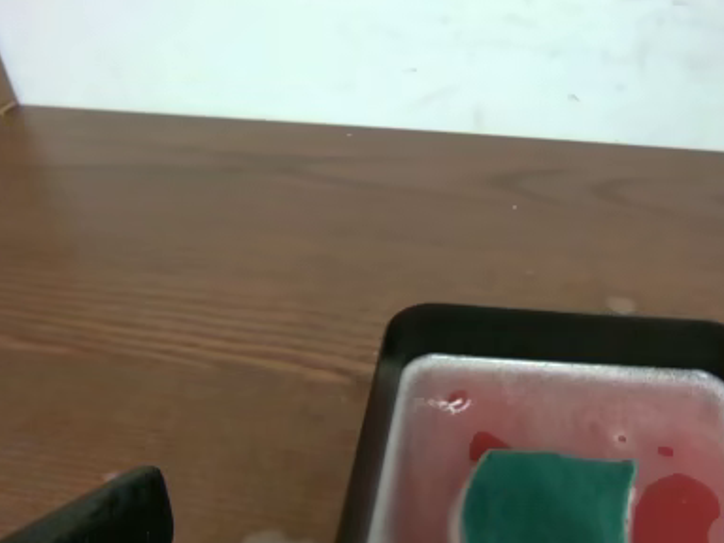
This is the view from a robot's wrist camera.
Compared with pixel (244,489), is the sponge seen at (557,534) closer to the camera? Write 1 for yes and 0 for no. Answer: 1
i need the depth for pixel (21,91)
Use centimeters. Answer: 70.6
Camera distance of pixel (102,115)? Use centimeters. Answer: 68.5
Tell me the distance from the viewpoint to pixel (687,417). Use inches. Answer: 11.0
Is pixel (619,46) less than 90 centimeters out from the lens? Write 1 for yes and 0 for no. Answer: 1
